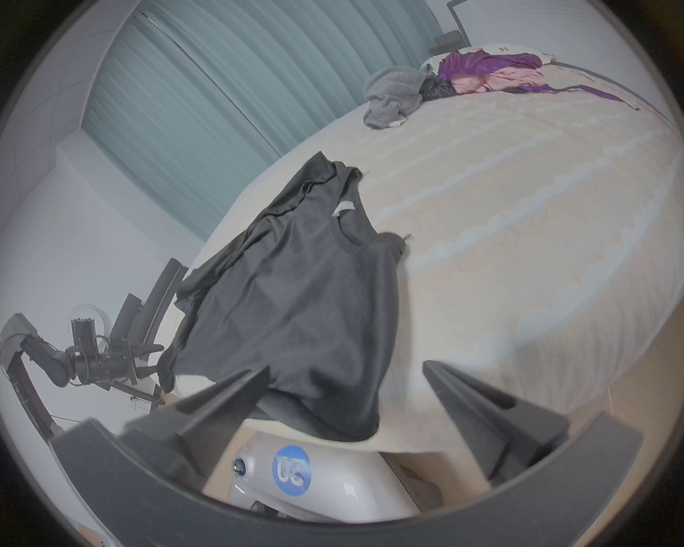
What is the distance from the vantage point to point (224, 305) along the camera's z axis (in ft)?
0.866

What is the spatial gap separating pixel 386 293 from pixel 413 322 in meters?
0.026

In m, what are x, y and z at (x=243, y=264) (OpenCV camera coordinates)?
(-0.179, -0.017, 0.314)

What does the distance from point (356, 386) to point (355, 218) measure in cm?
16.9

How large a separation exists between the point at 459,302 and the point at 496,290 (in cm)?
2.5

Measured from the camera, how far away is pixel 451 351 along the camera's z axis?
91 mm

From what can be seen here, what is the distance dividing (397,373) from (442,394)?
3.3 cm

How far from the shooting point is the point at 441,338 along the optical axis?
9.8 centimetres

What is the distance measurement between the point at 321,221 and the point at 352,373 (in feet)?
0.637

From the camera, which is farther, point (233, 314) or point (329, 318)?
point (233, 314)

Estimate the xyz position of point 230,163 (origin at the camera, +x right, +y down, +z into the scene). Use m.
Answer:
(-1.050, -1.044, 1.427)

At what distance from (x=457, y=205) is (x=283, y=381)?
206mm

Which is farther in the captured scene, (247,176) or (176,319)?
(247,176)

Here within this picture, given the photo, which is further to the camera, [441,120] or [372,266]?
[441,120]

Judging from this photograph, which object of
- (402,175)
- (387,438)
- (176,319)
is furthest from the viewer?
(176,319)

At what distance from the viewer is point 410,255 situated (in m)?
0.142

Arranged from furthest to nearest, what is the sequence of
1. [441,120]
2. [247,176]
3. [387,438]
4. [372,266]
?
1. [247,176]
2. [441,120]
3. [372,266]
4. [387,438]

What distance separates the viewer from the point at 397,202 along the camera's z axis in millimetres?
188

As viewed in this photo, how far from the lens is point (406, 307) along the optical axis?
0.121 m

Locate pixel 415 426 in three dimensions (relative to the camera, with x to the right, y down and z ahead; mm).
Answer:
(42, 87, 82)

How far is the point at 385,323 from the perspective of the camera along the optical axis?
11.3cm

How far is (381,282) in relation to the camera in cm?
12.6

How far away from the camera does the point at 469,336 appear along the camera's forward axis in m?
0.089
